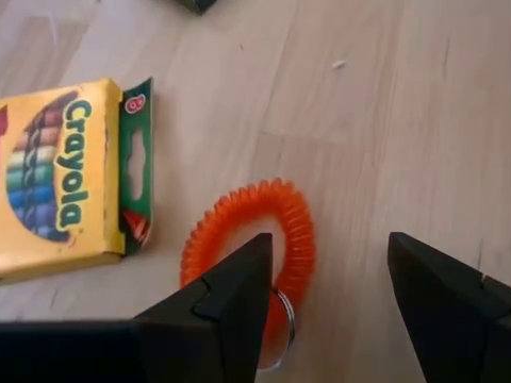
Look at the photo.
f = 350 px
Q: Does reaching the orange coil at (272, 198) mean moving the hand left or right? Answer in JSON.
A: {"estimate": "left"}
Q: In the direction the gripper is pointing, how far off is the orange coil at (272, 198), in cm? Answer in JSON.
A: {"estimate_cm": 1.4}
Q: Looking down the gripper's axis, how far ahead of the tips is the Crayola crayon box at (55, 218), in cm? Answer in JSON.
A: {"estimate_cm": 0.9}
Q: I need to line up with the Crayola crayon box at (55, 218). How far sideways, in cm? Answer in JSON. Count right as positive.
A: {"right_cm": -9.4}
